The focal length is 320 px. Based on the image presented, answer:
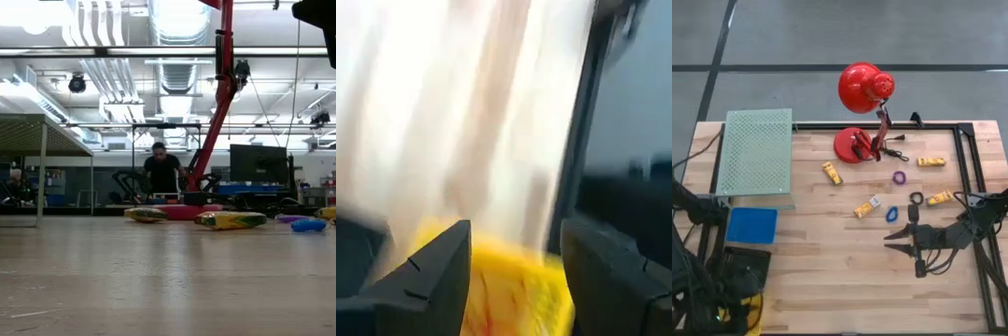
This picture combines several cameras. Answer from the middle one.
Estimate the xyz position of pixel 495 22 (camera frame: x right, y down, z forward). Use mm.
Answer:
(-8, -128, 286)

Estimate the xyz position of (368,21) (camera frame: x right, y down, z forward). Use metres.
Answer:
(-0.109, -0.117, 0.254)

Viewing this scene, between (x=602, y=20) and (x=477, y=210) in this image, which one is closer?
(x=477, y=210)

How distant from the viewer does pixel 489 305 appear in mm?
244

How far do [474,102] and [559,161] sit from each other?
0.295 feet

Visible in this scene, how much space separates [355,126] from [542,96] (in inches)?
6.23

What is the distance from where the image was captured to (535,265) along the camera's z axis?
21.1cm

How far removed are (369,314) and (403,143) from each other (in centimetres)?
22.8

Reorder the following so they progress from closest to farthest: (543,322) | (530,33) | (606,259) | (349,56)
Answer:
(606,259) < (543,322) < (349,56) < (530,33)

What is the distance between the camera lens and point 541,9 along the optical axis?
0.987 ft

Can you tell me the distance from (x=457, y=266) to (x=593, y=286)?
0.035m

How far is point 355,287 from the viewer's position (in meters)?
0.226

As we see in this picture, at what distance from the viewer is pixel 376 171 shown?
241mm

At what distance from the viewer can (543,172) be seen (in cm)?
28.1

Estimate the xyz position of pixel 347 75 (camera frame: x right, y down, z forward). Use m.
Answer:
(-0.121, -0.071, 0.243)

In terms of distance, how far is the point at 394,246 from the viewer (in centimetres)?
23.8

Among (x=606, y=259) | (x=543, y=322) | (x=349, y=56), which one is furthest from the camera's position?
(x=349, y=56)

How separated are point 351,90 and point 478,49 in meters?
0.110

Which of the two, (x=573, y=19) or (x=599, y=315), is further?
(x=573, y=19)

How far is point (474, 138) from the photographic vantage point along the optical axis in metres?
0.267

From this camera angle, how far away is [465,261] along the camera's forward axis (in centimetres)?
8.6

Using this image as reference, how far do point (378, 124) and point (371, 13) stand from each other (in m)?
0.092

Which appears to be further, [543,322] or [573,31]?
[573,31]
